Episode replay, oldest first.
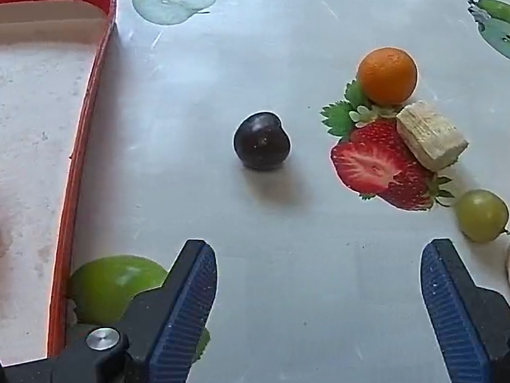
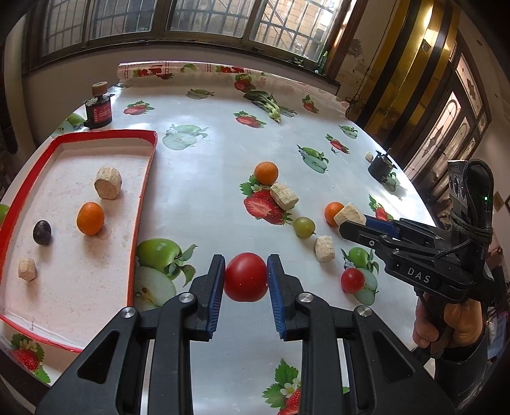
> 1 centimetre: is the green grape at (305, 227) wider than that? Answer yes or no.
yes
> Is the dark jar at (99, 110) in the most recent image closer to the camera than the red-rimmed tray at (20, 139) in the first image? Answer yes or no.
no
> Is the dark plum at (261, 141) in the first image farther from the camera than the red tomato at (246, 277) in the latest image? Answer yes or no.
yes
